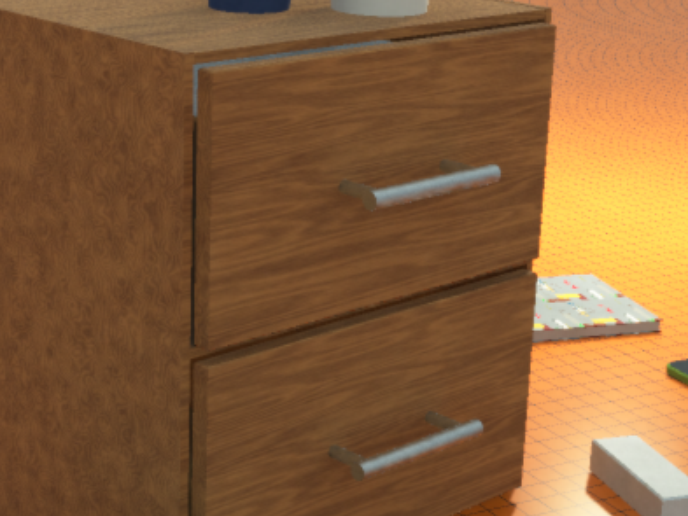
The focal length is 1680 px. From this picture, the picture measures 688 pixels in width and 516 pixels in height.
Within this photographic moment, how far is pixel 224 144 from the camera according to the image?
34.06 inches

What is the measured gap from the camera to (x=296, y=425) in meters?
0.95

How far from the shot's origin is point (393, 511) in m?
1.03

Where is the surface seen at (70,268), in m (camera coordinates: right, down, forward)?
(-0.155, 0.006, 0.955)

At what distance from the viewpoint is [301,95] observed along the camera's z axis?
35.27 inches

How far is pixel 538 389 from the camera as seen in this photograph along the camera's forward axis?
1.32 metres

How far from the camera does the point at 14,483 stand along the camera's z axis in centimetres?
104.2

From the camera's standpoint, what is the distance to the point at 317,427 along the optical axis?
3.175ft

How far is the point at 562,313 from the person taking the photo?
1464mm

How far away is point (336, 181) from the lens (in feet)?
3.05
